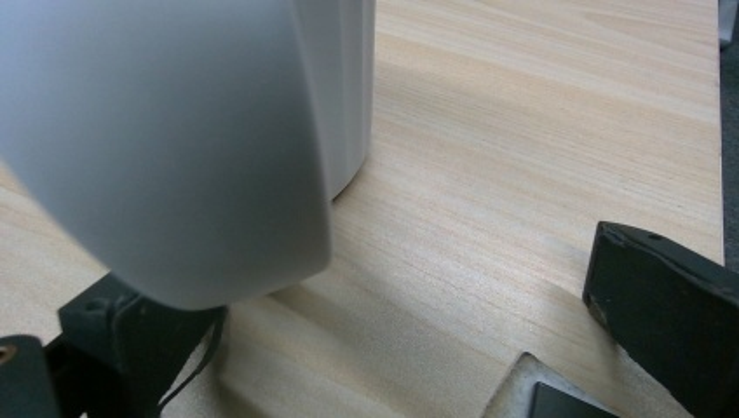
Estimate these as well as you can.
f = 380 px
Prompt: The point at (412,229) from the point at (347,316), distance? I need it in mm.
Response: 32

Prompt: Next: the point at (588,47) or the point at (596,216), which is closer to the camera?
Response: point at (596,216)

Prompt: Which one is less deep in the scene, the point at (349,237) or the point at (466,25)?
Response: point at (349,237)

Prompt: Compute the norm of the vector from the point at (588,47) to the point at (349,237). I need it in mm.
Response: 145

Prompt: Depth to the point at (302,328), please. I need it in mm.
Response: 95

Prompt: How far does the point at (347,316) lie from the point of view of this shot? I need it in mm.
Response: 97

